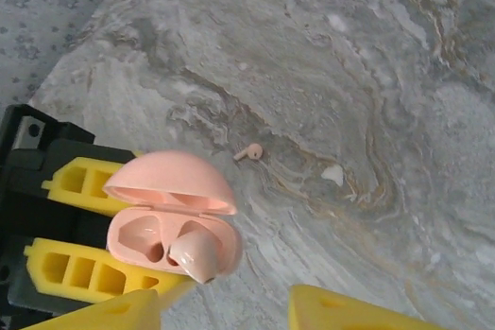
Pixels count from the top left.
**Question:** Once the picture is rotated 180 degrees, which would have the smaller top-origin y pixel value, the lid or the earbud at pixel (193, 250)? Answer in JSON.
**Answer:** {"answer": "the earbud"}

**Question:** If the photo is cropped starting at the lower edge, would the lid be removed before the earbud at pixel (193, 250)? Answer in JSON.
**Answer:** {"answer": "no"}

